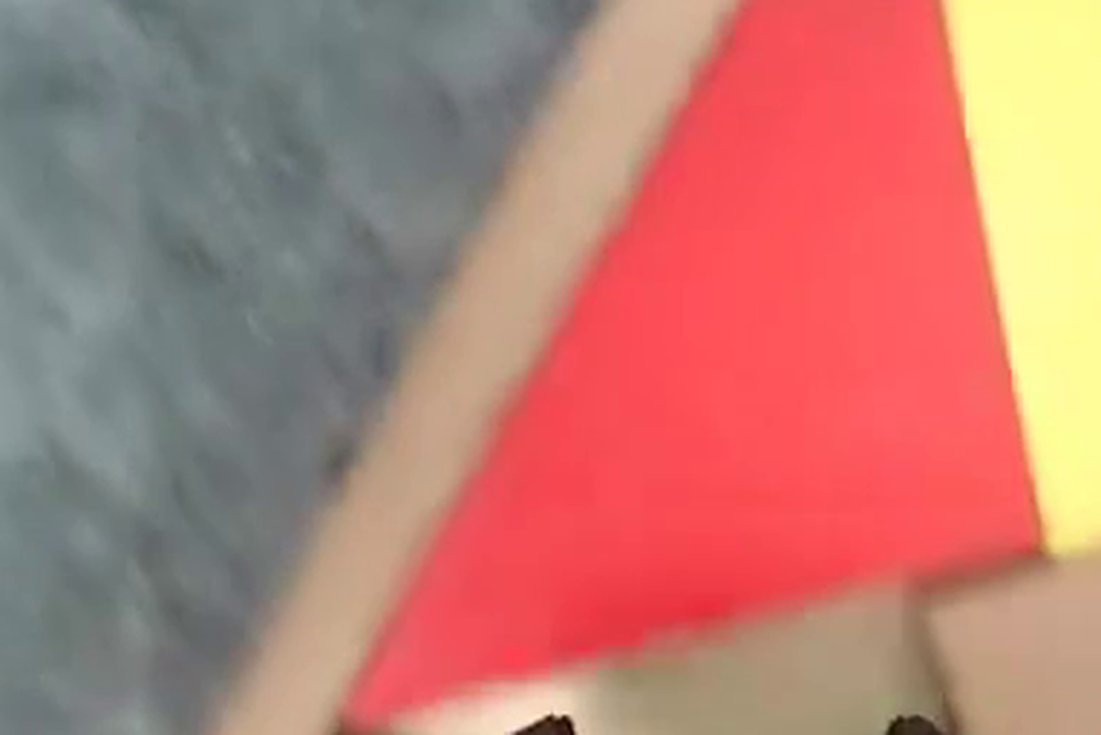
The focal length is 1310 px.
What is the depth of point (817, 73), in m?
0.120
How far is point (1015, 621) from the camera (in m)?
0.129
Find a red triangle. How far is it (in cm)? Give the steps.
Location: (762, 422)
Edge pixels: (594, 268), (1037, 522)
Apparent size = sqrt((1037 - 594)^2 + (522 - 268)^2) = 511 px
True size: about 5.0 cm
Distance = focal length * true size / apparent size = 1310 * 5.0 / 511 = 12.8 cm
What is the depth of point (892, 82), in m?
0.121
